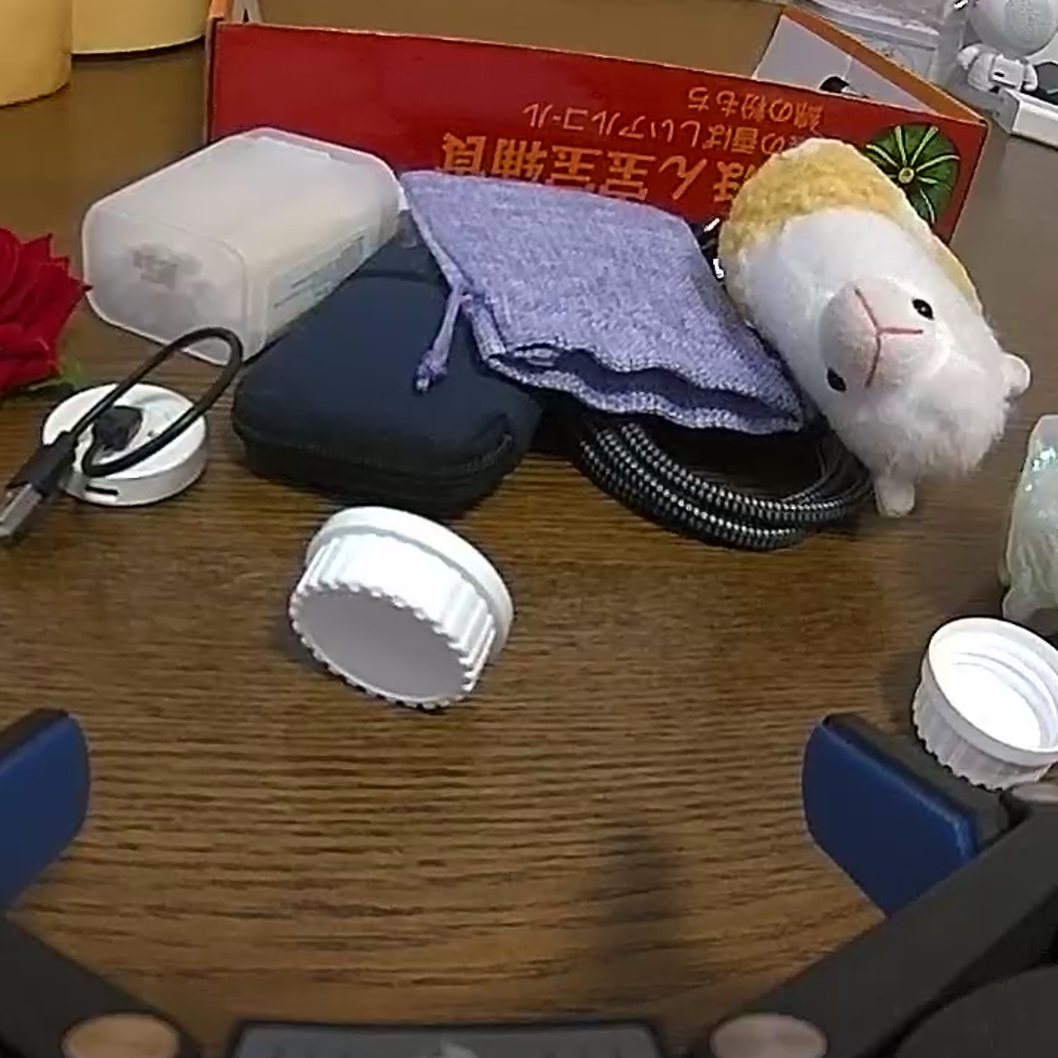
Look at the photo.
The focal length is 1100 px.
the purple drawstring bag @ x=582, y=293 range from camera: 28cm
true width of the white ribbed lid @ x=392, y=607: 4cm
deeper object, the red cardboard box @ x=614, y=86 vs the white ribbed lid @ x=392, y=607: the red cardboard box
